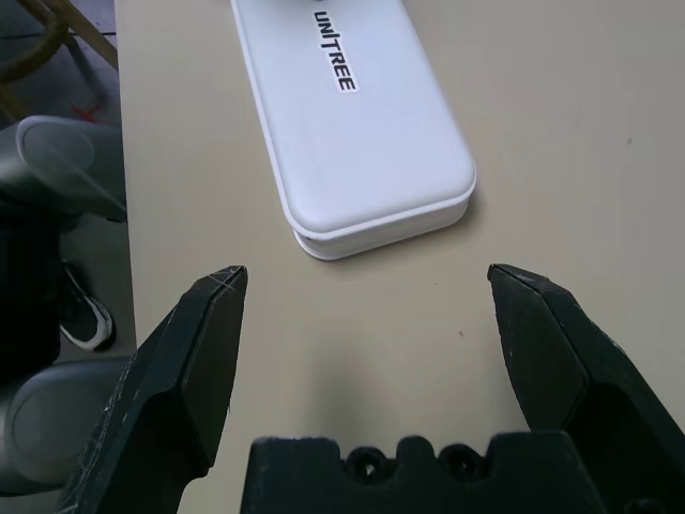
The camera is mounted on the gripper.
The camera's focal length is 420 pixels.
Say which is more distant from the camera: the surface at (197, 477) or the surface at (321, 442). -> The surface at (197, 477).
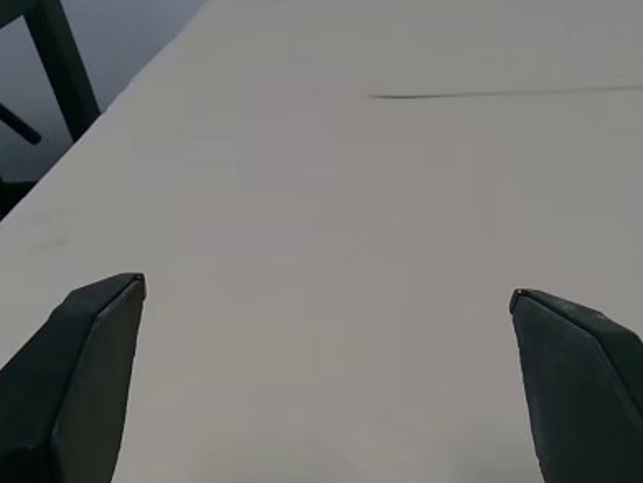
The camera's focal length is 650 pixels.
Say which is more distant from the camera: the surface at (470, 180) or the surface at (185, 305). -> The surface at (470, 180).
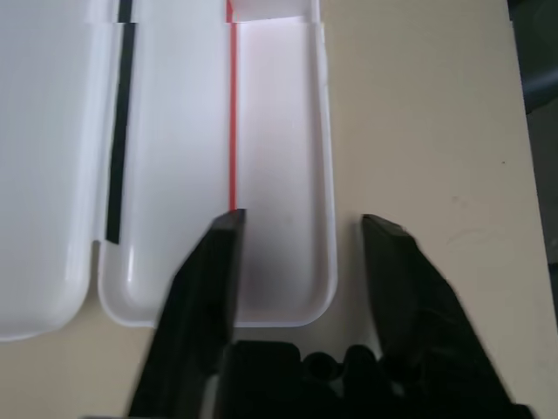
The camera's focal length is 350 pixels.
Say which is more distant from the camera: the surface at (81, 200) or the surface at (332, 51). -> The surface at (332, 51).
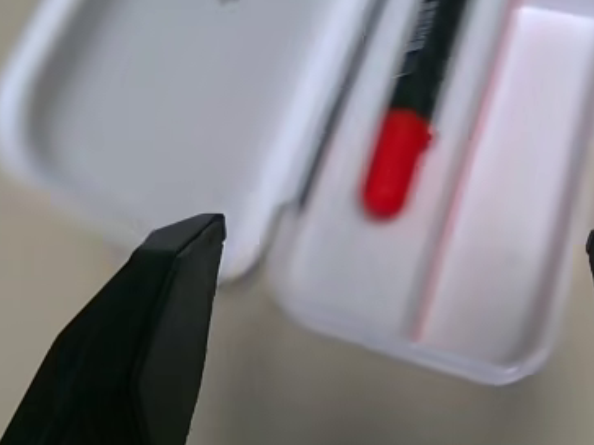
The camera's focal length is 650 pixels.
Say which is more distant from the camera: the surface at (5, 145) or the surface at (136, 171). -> The surface at (136, 171).
